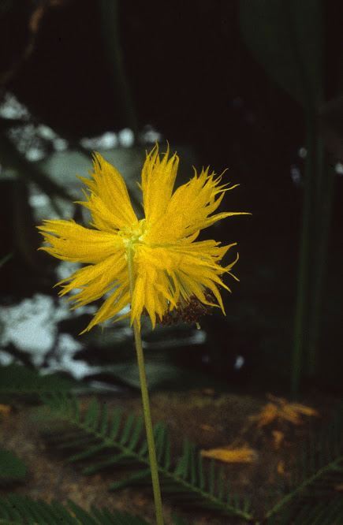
Prompt: Along the viewing direction, how far away is the flower center (cm)?
Response: 18.5 centimeters

Prompt: depth from camera for the brown stamen cluster
Report lengths in cm.
Response: 18.7 centimeters

Prompt: how far is it the yellow petal at (191, 209) to the green stem at (146, 403)
Report lengths in cm.
Response: 3.7 centimeters

